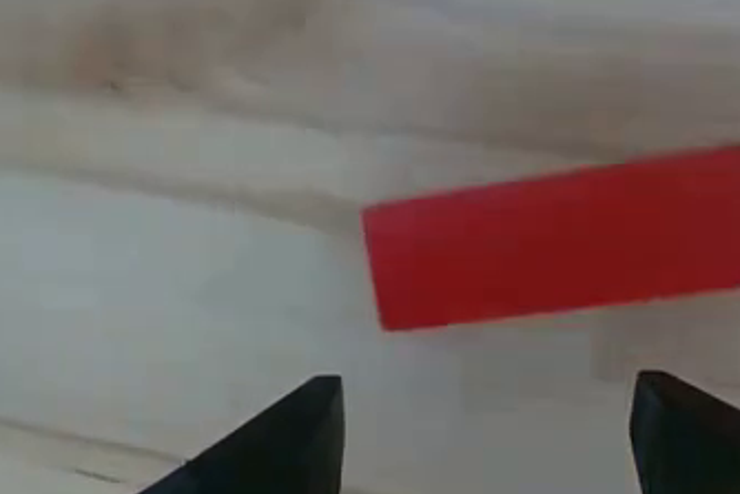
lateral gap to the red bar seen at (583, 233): Right: 0.8 in.
